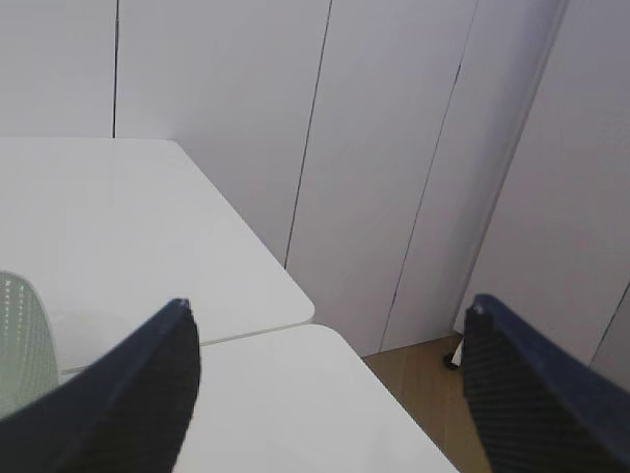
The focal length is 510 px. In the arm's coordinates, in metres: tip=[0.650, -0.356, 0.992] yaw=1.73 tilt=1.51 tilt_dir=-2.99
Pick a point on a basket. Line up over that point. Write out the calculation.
Basket: at (20, 337)
Going straight down, the gripper lands: below the image
Error right in the image ≈ -0.188 m
Error up in the image ≈ 0.193 m
Image right, in the arm's axes = (cos(yaw), sin(yaw)) = (cos(1.73), sin(1.73)) = (-0.159, 0.987)
Image up, in the arm's axes = (-sin(yaw), cos(yaw)) = (-0.987, -0.159)
Move = error right × image right + error up × image up = -0.188 × (-0.159, 0.987) + 0.193 × (-0.987, -0.159) = (-0.161, -0.216) m
New position = tip + move = (0.650, -0.356) + (-0.161, -0.216) = (0.489, -0.572) m
Length of the move = √((-0.161)² + (-0.216)²) = 0.269 m
Lined up before moving (within 0.02 m)? 0.269 ≥ 0.02, so no
